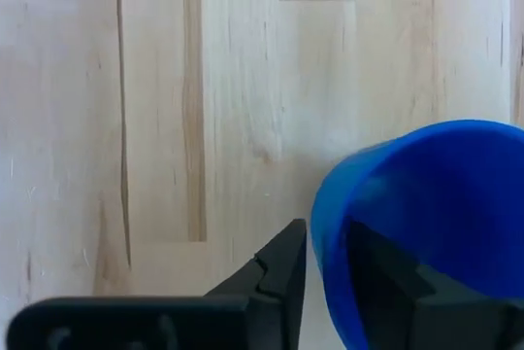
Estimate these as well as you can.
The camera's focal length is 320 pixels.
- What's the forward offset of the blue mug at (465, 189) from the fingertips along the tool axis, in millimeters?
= 40
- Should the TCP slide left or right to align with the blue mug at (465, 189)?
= right
